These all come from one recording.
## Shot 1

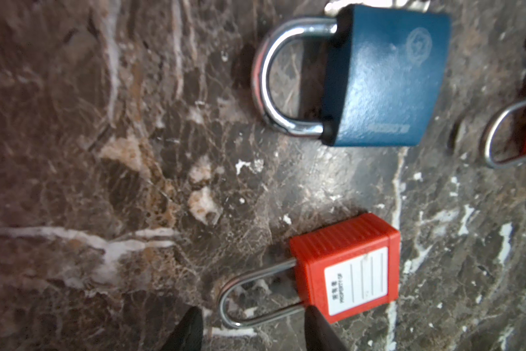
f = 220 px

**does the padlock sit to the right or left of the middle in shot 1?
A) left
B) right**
B

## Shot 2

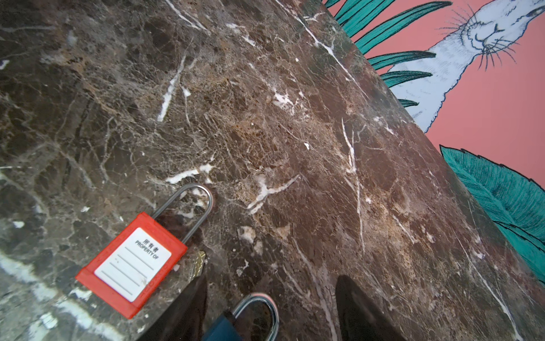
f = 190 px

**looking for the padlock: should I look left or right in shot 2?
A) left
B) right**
A

